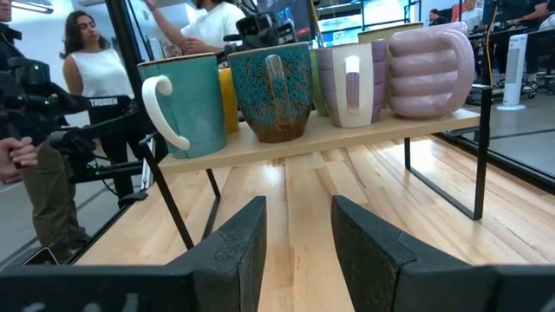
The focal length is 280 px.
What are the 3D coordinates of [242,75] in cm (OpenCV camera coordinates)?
(-4.1, -9.3, 32.0)

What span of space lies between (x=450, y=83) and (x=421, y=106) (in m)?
0.044

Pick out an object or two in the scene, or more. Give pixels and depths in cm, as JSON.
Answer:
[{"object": "raised shelf", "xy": [348, 138], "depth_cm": 33.9}]

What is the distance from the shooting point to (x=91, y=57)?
210.2 centimetres

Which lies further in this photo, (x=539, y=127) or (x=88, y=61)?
(x=539, y=127)

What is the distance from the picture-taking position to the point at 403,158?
612 millimetres

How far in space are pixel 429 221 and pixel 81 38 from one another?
2587mm

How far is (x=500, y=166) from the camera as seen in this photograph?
49.7 cm

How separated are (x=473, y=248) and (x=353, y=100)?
0.744 feet

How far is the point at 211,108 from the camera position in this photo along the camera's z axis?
35.3 centimetres

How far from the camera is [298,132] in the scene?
14.10 inches

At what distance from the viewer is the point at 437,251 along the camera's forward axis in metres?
0.064

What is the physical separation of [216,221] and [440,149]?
0.506 meters

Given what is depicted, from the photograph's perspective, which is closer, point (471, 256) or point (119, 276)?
point (119, 276)

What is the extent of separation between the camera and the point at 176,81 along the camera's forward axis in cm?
31.4

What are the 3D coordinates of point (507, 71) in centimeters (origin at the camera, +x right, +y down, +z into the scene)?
(312.2, -117.2, 378.5)

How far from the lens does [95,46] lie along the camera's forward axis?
215.5 centimetres

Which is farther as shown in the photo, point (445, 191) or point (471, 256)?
point (445, 191)
